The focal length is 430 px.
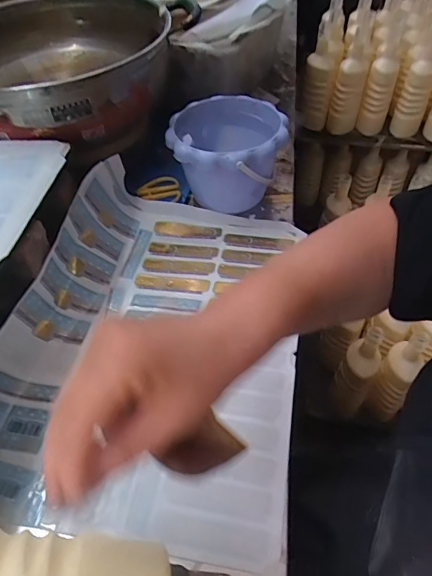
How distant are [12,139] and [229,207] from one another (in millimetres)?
283

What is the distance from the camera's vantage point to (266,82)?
85.7 cm

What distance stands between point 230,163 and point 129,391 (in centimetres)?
36.1

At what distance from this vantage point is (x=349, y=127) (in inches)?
50.37

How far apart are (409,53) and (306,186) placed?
0.462m

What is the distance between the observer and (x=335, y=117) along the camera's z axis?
123.8 centimetres

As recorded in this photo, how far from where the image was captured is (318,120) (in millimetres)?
1225

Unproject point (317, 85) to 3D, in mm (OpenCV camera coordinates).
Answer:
(274, -549, 1172)

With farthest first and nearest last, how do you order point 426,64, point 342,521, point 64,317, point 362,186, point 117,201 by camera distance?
point 362,186
point 426,64
point 117,201
point 64,317
point 342,521

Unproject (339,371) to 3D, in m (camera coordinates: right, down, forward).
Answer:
(0.260, 0.175, 0.907)

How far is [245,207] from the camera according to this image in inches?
23.66

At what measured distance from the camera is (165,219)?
23.61 inches

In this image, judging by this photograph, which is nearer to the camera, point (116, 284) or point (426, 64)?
point (116, 284)

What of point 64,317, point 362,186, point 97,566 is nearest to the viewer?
point 97,566

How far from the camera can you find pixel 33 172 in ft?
1.553

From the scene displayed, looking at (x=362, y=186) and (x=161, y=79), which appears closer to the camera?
(x=161, y=79)

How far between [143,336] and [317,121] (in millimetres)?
1175

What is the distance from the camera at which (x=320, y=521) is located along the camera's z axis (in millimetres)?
373

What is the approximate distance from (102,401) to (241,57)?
0.677 m

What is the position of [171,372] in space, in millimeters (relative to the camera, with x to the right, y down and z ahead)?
(-23, 43, 221)

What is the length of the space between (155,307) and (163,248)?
10.1 centimetres

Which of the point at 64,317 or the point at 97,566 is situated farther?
the point at 64,317

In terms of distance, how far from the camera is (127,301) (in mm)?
523
